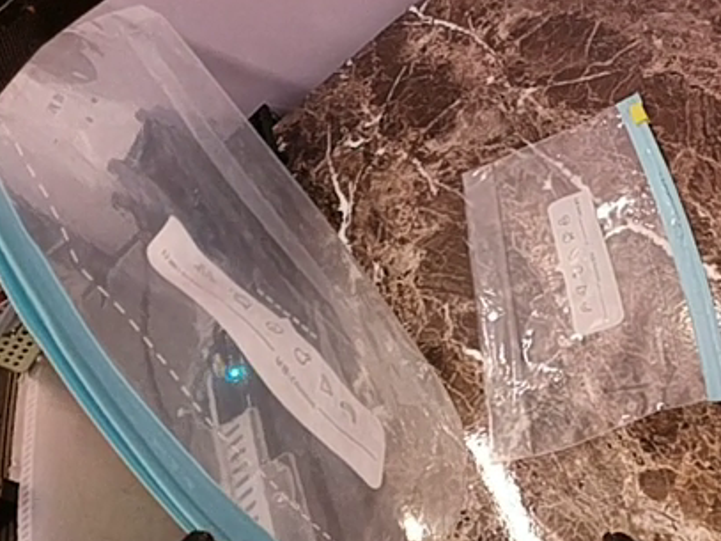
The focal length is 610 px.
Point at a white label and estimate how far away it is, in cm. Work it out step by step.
Pixel: (583, 254)
Endpoints: (560, 269), (608, 257)
Apparent size = sqrt((608 - 560)^2 + (269 - 257)^2) = 49 px
Physical size ≈ 2.8 cm
Depth = focal length * physical size / apparent size = 610 * 2.8 / 49 = 34.9 cm
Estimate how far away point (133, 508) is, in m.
0.451
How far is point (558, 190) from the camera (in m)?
0.359
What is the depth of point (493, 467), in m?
0.298
